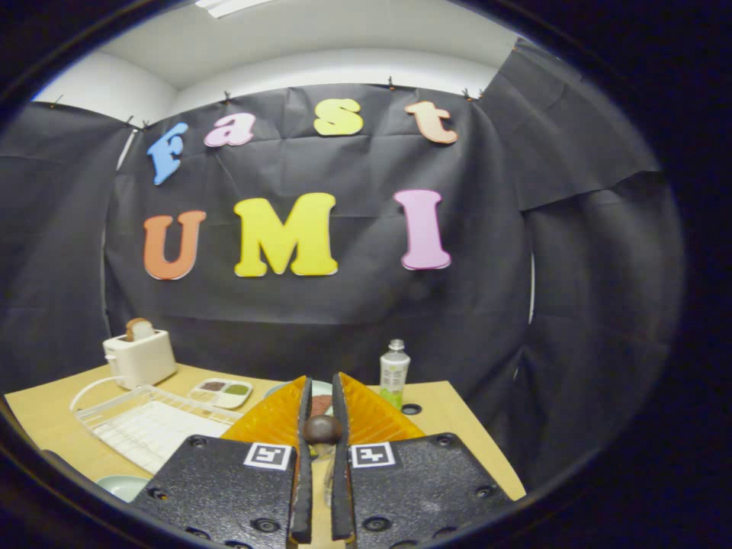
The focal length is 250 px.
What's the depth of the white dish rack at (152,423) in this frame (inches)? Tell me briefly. 10.3 inches or so.
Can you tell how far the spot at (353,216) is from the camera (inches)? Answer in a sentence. I'd say 30.6 inches.
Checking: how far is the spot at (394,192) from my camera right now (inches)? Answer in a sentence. It's 31.2 inches away.
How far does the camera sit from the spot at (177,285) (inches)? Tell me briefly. About 28.1 inches.
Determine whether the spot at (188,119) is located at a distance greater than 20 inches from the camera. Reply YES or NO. YES
